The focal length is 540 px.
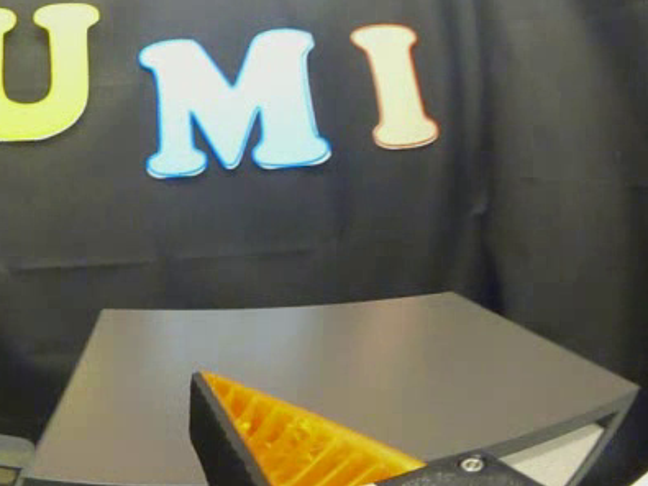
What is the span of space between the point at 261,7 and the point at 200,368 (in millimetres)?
927

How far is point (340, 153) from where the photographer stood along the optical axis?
1.092m

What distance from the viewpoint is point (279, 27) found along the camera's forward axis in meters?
1.039

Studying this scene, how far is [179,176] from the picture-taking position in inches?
39.00

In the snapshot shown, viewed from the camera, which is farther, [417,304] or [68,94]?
[68,94]

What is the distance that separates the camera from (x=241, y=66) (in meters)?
1.015

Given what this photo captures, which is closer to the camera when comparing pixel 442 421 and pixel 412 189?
pixel 442 421

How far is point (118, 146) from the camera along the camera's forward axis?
94.7 centimetres

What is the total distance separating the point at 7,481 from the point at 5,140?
28.37 inches

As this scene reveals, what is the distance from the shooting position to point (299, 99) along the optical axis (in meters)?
1.054

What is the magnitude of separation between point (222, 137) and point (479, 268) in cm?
66.9

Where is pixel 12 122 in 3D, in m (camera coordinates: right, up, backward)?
(-0.572, 0.256, -0.852)

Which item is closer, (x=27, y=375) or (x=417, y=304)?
(x=417, y=304)

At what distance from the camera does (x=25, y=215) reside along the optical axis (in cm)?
87.4

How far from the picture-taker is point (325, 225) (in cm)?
109.5

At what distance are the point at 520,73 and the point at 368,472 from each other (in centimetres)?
116.1

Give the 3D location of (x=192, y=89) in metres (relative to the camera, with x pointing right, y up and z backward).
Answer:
(-0.245, 0.341, -0.985)
